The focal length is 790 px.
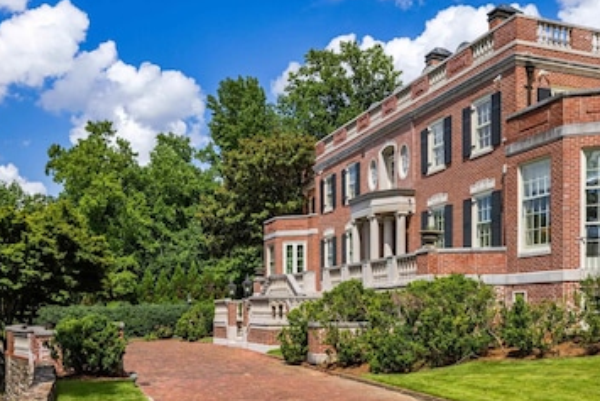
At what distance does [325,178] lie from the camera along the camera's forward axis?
4055 cm

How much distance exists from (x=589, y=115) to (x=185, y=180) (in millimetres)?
42658

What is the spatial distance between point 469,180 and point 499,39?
4.61m

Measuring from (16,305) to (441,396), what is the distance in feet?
51.5

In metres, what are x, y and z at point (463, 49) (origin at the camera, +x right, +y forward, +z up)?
(5.64, 26.51, 5.18)

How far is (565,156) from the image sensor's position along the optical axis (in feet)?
63.6

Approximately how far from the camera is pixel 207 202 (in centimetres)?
4809

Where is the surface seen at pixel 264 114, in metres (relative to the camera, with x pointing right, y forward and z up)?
(-2.54, 57.23, 6.27)

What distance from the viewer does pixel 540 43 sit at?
23.3 metres

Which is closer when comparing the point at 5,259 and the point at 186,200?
the point at 5,259

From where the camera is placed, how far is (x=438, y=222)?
27867 millimetres

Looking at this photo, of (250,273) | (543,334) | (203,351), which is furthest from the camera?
(250,273)

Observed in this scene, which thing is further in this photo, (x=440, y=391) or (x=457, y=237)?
(x=457, y=237)

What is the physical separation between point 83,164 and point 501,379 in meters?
41.6

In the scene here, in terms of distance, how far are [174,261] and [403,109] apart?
29.0 meters

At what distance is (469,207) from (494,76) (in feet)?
14.1

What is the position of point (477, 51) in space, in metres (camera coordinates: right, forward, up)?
(5.93, 25.72, 4.97)

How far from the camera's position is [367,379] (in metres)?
17.0

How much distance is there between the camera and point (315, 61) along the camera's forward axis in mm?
54166

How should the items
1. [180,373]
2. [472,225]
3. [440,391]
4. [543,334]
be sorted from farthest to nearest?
[472,225]
[180,373]
[543,334]
[440,391]

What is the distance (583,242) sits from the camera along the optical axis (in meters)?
19.3

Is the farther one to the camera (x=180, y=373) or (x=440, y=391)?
(x=180, y=373)

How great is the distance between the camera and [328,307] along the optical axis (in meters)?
21.1
